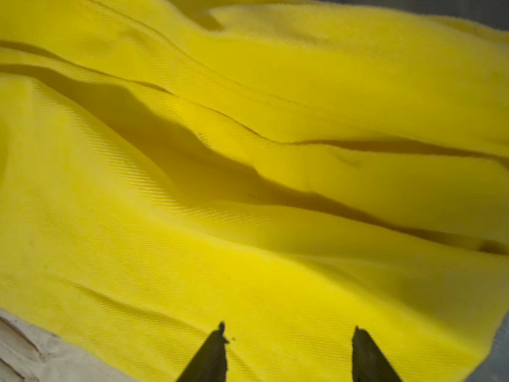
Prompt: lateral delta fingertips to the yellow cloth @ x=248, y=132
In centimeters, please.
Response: Left 1.9 centimeters.

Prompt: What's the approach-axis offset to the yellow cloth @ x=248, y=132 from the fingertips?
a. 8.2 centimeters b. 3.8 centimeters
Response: a.

